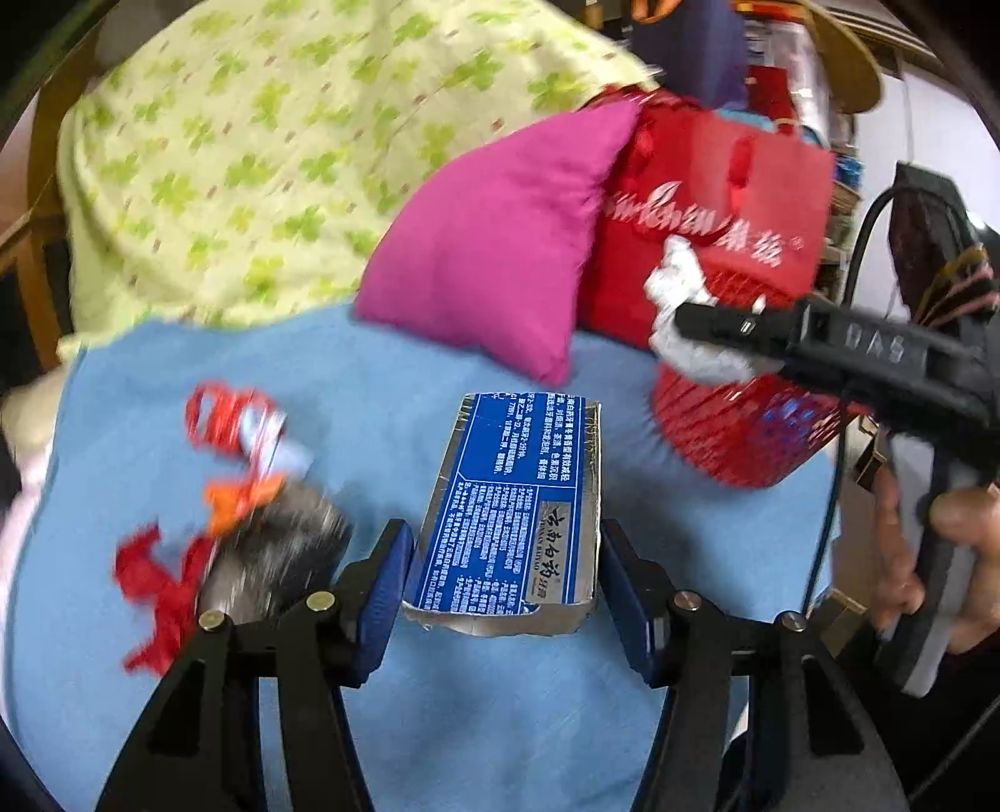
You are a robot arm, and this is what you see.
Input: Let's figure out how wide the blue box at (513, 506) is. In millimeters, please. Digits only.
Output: 53
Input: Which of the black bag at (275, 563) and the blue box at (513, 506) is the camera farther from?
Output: black bag
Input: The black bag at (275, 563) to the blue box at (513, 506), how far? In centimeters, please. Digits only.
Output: 14.3
